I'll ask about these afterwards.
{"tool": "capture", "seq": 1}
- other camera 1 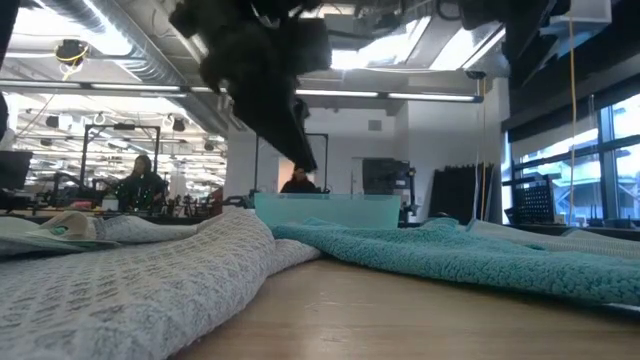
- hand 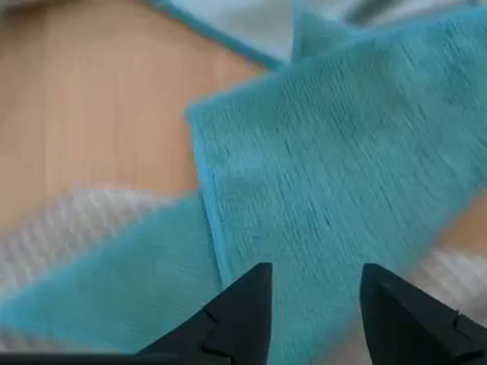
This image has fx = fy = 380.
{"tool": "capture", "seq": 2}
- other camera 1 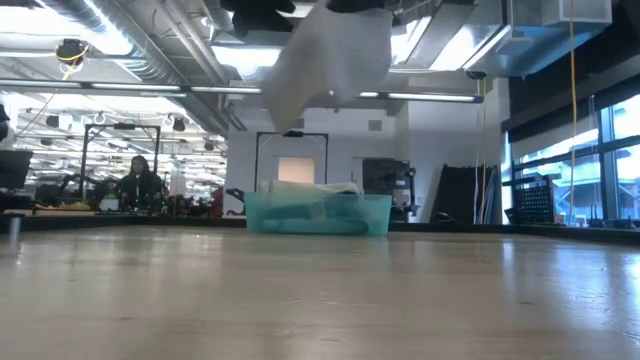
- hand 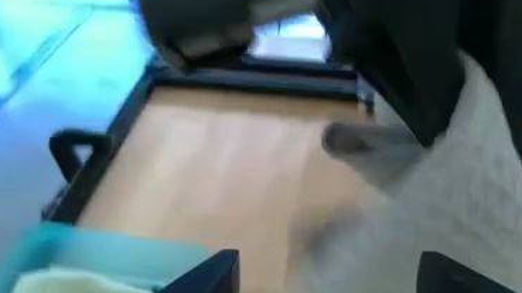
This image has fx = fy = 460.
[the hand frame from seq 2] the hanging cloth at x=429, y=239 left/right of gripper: right
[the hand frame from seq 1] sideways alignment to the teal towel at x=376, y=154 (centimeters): right: 3.7
